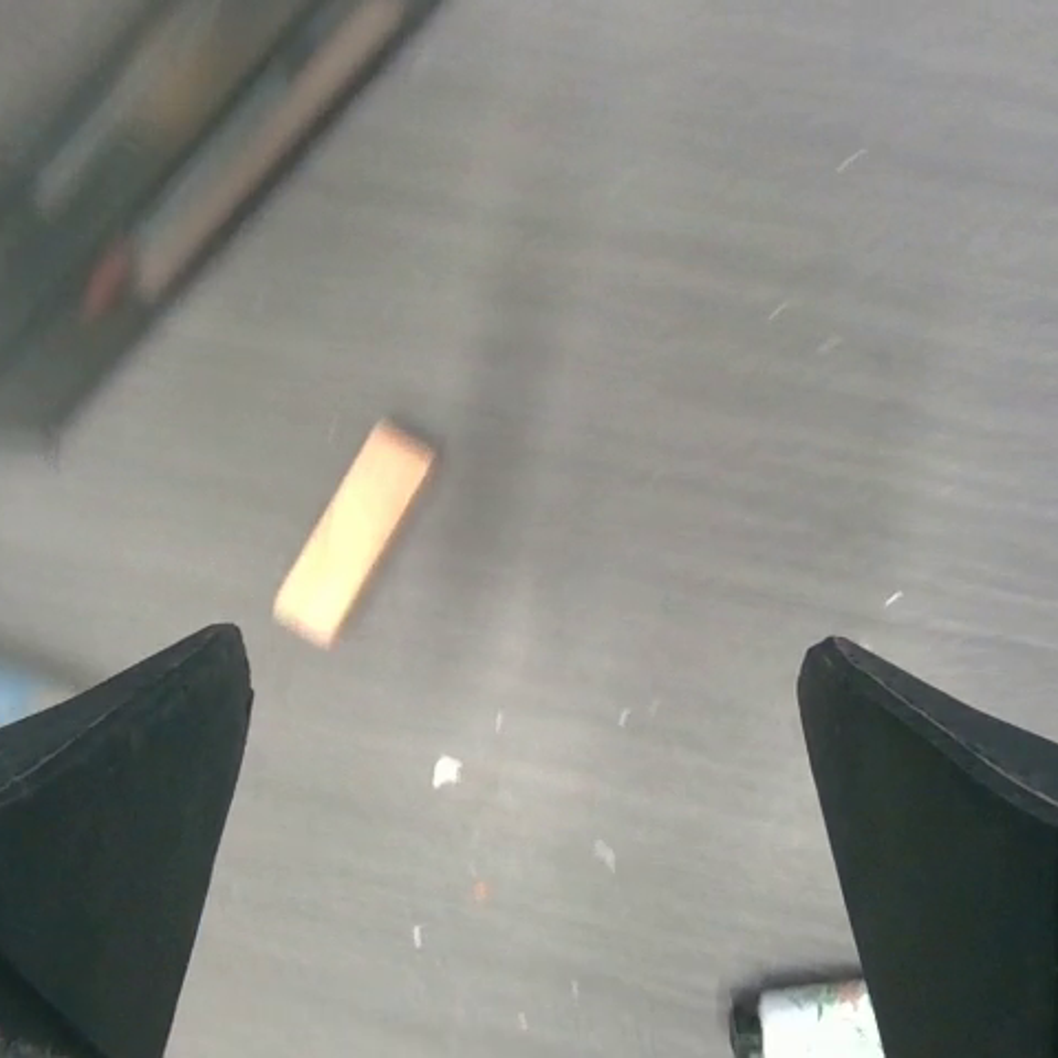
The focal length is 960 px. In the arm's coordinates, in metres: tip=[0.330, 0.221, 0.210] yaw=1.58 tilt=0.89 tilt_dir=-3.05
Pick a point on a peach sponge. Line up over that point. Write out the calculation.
Peach sponge: pixel (355, 534)
Going straight down, the gripper lands at: (580, 599)
Gap right in the picture ≈ -0.078 m
Gap up in the picture ≈ 0.024 m
Picture right, in the arm's axes = (cos(yaw), sin(yaw)) = (cos(1.58), sin(1.58)) = (-0.009, 1.000)
Picture up, in the arm's axes = (-sin(yaw), cos(yaw)) = (-1.000, -0.009)
Move = gap right · picture right + gap up · picture up = -0.078 · (-0.009, 1.000) + 0.024 · (-1.000, -0.009) = (-0.023, -0.078) m
Goal = tip + move = (0.330, 0.221) + (-0.023, -0.078) = (0.307, 0.143) m
Length of the move = √((-0.023)² + (-0.078)²) = 0.081 m
Lined up before moving (within 0.02 m)? 0.081 ≥ 0.02, so no
